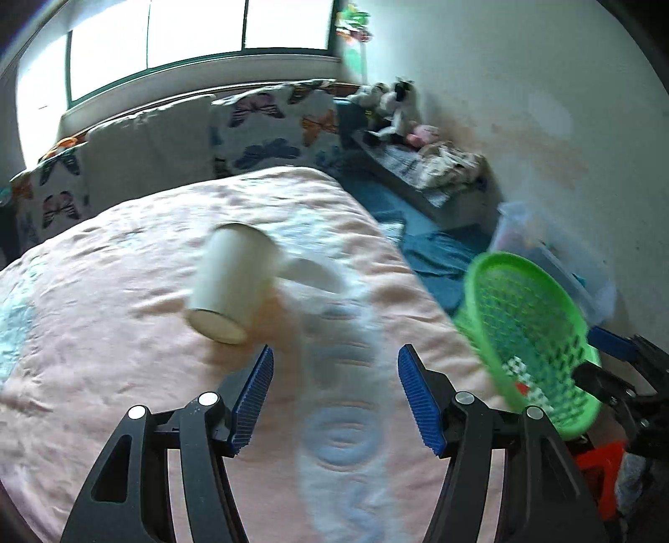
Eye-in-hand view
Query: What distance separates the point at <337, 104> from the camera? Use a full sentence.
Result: The photo places the point at <337, 104> at a depth of 1.025 m.
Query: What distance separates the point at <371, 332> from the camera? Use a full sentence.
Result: The photo places the point at <371, 332> at a depth of 0.222 m.
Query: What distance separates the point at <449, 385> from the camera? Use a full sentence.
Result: The photo places the point at <449, 385> at a depth of 0.084 m.
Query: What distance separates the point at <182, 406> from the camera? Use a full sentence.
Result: The photo places the point at <182, 406> at a depth of 0.156 m.
